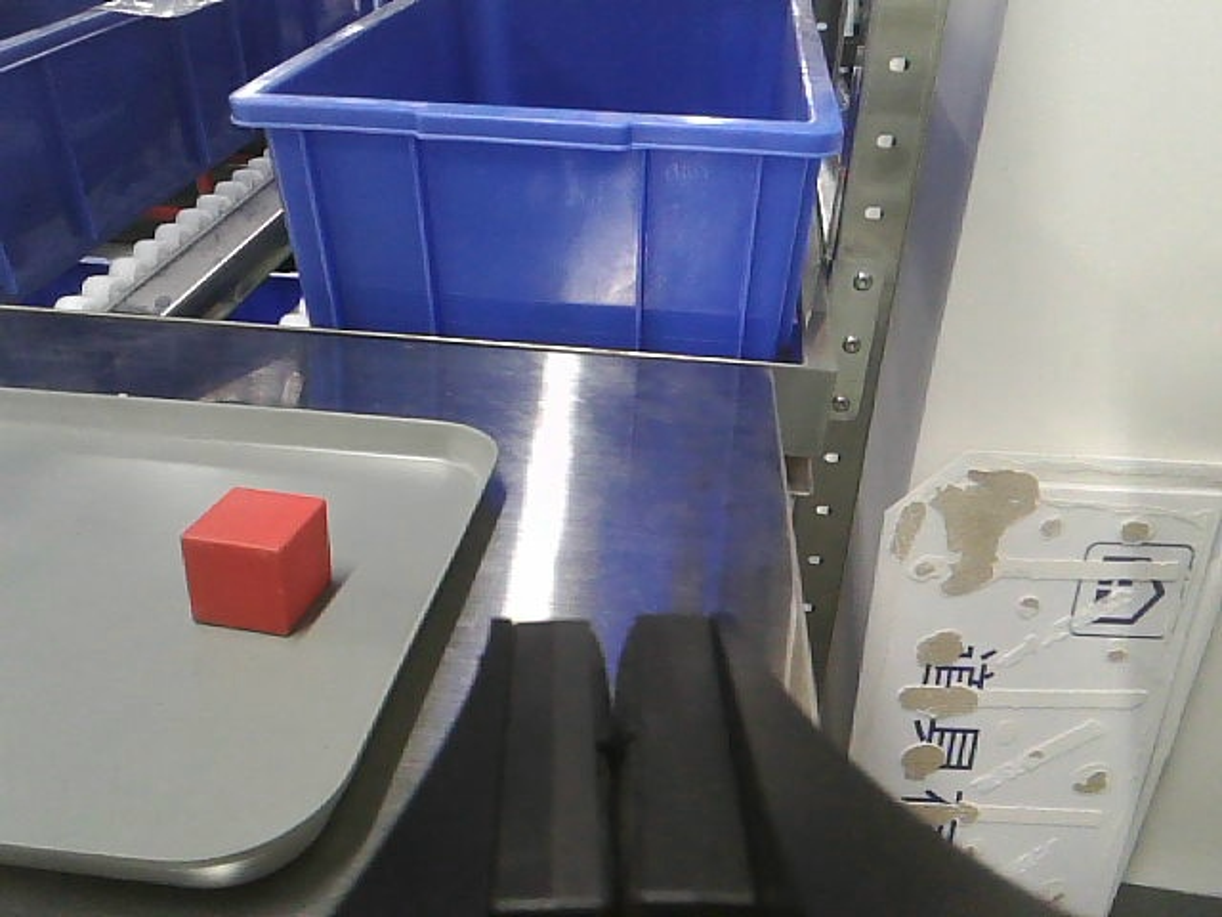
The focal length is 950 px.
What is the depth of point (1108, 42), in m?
0.662
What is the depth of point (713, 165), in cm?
53.1
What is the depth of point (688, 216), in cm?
55.3
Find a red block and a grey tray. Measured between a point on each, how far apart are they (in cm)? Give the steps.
Red block: at (256, 553), depth: about 31.4 cm
Grey tray: at (180, 753), depth: about 30.1 cm
Gap across the image: about 6.4 cm
Depth gap = 31.4 - 30.1 = 1.3 cm
Straight-line distance = sqrt(gap across the image^2 + depth gap^2) = sqrt(6.4^2 + 1.3^2) = 6.5 cm
